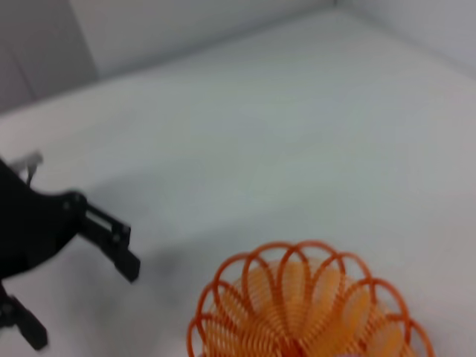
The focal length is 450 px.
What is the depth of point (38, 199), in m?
0.303
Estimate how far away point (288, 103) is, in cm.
55.5
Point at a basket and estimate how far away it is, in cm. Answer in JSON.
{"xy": [294, 305], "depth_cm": 30.9}
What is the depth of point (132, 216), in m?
0.441
